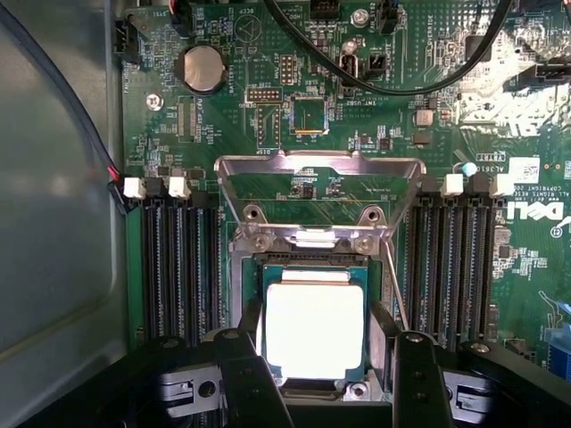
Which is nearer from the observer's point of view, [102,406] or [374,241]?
[102,406]

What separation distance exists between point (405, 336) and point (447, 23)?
0.137 m

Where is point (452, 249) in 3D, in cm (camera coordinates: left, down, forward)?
(-7.7, 1.4, 16.0)

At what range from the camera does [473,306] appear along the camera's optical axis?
0.530ft

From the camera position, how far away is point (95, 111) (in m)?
0.153

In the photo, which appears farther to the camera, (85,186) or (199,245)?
(199,245)

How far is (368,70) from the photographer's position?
15.0cm

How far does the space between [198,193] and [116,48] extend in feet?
0.251

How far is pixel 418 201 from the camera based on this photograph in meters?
0.152

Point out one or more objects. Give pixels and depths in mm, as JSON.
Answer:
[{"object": "motherboard socket", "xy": [308, 239], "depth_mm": 160}, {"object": "cpu", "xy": [314, 329], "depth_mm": 145}]

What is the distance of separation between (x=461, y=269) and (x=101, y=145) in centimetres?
17.1

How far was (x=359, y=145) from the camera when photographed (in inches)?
6.38

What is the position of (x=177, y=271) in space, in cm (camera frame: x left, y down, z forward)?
(5.2, 2.6, 17.0)

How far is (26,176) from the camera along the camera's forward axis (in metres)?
0.115

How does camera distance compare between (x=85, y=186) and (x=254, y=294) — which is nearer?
(x=85, y=186)

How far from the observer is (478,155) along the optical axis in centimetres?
15.9

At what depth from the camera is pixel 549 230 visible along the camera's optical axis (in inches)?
6.26

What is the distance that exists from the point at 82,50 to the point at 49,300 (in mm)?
100
